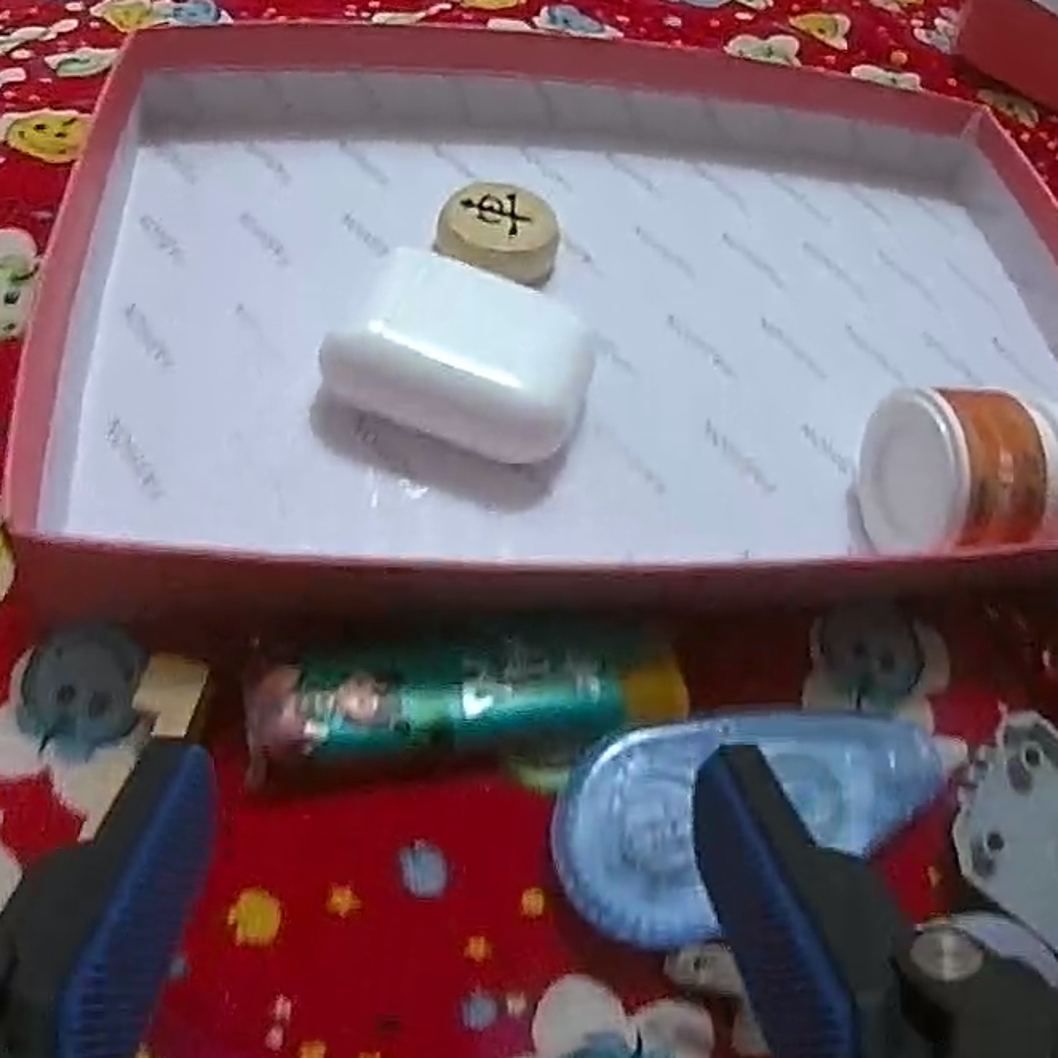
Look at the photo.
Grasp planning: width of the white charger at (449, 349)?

My estimate is 0.051 m.

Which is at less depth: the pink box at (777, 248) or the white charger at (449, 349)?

The white charger, it seems.

